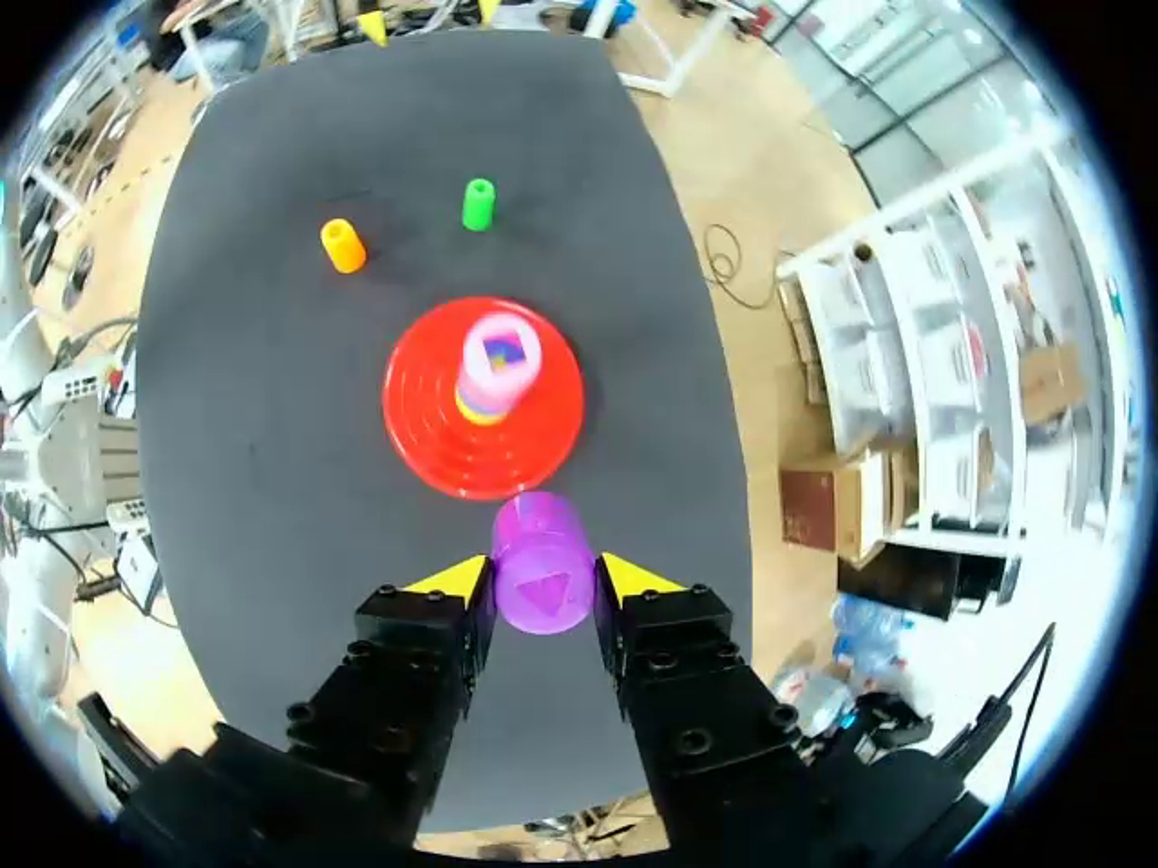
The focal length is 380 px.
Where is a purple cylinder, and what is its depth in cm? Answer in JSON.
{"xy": [545, 561], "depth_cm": 11.0}
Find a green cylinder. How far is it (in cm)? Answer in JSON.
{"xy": [480, 190], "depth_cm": 29.1}
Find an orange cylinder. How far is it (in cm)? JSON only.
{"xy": [339, 239], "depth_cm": 25.4}
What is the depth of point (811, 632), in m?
1.360
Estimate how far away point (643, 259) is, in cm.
37.4
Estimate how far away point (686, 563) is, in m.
0.367
